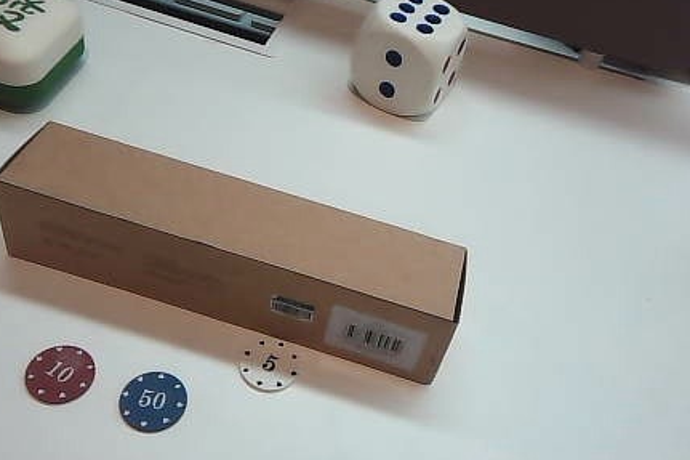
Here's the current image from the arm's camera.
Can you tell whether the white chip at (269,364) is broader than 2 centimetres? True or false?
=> true
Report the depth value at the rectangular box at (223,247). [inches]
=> 17.1 inches
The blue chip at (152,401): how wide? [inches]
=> 1.5 inches
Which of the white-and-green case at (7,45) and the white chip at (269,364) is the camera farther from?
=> the white-and-green case
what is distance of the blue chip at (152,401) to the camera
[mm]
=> 430 millimetres
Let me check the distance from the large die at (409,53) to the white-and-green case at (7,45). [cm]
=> 31.4 centimetres
